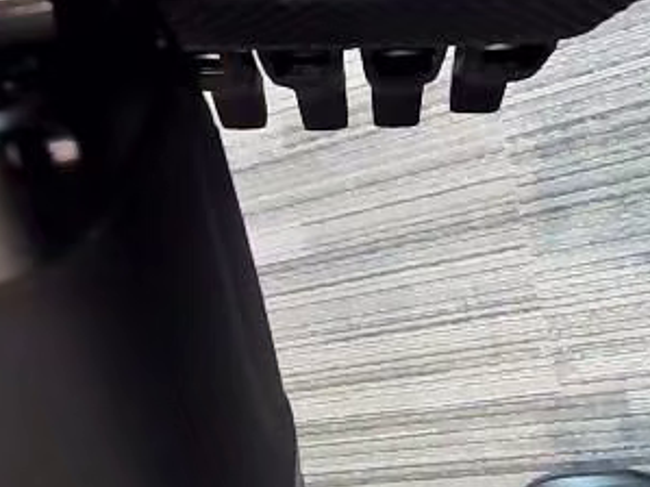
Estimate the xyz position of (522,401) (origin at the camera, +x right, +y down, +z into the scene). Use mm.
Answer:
(173, 137, 575)

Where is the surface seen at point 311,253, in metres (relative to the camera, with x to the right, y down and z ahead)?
(-0.013, 0.010, 0.644)

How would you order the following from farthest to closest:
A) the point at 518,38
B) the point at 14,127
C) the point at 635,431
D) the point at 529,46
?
the point at 635,431 > the point at 529,46 > the point at 518,38 > the point at 14,127

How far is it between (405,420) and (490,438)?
77 millimetres

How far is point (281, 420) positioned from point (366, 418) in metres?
0.570

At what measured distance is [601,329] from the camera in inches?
21.64

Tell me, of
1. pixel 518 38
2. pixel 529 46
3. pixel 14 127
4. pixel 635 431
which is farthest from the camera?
pixel 635 431

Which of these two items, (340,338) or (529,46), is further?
(340,338)

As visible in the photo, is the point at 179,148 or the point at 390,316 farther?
the point at 390,316

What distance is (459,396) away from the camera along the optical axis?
0.595 meters

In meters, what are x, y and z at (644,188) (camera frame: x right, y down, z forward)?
(0.262, -0.046, 0.534)

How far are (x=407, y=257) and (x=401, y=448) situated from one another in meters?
0.179

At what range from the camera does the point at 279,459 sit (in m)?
0.072

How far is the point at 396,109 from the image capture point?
0.407 feet

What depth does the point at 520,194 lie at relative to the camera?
569mm

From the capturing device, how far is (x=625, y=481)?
0.531m

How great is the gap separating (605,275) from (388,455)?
25.8 cm

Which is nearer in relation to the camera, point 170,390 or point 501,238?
point 170,390

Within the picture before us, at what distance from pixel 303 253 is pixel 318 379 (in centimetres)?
12.5

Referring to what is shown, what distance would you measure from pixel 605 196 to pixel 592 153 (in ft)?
0.125

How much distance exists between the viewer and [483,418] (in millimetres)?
588

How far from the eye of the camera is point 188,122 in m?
0.062

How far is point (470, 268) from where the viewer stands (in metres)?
0.587
